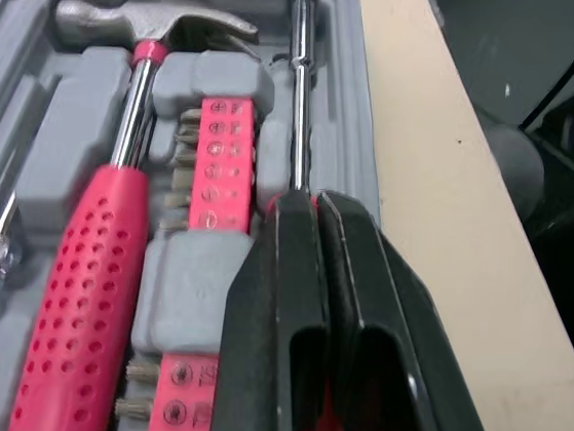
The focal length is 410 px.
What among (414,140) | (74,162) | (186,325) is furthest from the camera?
(414,140)

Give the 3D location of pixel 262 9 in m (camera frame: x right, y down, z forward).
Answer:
(-0.009, -0.078, 0.151)

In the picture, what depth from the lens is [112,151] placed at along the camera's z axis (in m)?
0.12

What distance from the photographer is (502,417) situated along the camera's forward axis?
0.306 feet

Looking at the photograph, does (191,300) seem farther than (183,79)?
No

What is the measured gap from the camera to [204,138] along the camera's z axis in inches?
4.56

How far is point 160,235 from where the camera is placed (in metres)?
0.10

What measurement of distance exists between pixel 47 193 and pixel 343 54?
0.10 meters

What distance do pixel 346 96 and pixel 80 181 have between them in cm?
8.1

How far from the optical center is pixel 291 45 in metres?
0.14

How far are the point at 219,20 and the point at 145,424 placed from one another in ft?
0.43

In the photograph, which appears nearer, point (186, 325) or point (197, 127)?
point (186, 325)

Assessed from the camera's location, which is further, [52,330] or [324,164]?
[324,164]

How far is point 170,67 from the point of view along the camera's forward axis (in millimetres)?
132

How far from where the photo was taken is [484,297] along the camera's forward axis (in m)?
0.11

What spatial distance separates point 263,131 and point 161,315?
62 millimetres

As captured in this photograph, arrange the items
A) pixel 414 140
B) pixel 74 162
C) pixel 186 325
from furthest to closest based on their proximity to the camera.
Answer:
1. pixel 414 140
2. pixel 74 162
3. pixel 186 325

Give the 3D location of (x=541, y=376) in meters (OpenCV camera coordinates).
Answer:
(0.065, 0.041, 0.098)

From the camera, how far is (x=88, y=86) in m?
0.13

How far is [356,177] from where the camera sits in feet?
0.35

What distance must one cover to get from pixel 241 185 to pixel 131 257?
0.109 ft

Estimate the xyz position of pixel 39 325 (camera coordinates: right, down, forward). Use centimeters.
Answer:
(-5.5, 2.4, 8.8)
